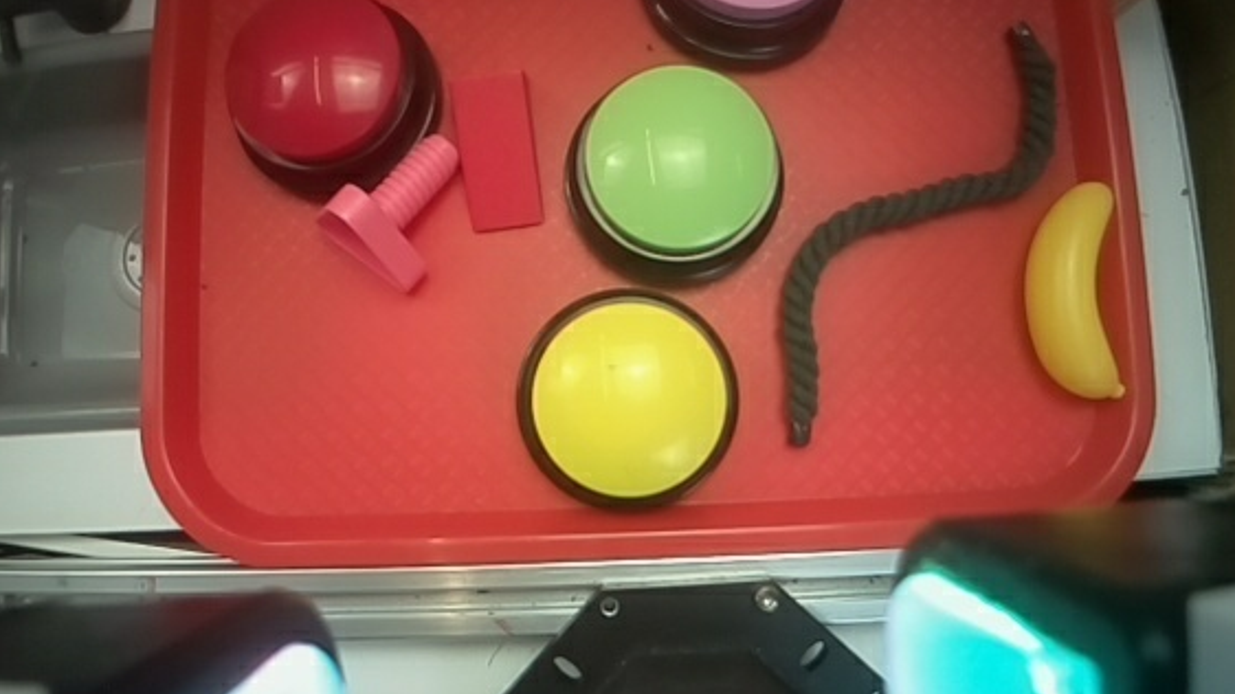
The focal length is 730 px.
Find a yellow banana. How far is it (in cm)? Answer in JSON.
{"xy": [1075, 290], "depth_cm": 27.8}
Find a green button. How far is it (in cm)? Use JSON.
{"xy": [684, 163], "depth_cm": 27.2}
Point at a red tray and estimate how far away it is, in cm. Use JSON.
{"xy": [357, 455], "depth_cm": 29.5}
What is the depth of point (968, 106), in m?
0.306
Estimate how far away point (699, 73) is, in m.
0.275
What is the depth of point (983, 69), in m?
0.308
